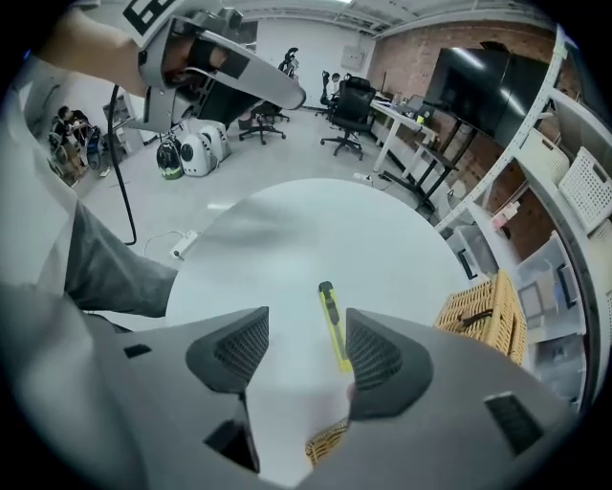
the utility knife at pixel (332, 321) depth from viewpoint - 14.4 cm
the round white table at pixel (288, 231) camera depth - 20.5 cm
estimated 3D distance, the utility knife at pixel (332, 321) to the round white table at pixel (288, 231) - 13.0 cm
lens-to-surface at (389, 191) distance - 152.1 cm
